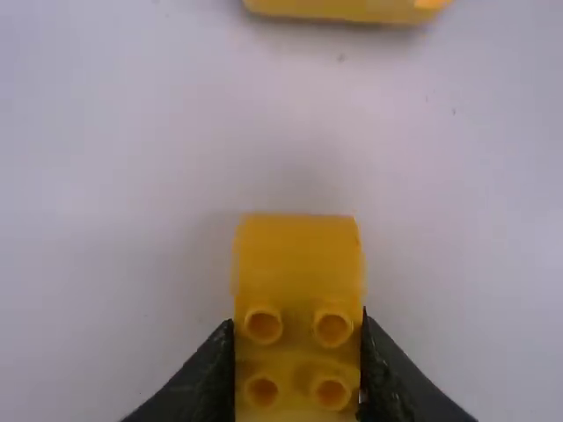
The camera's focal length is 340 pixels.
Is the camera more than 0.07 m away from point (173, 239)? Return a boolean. true
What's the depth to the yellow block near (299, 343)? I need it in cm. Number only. 8.1
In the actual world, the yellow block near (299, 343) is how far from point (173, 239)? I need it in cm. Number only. 4.9
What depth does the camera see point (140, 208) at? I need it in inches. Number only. 4.1
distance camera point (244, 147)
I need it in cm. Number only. 10.0
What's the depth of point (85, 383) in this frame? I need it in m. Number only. 0.110
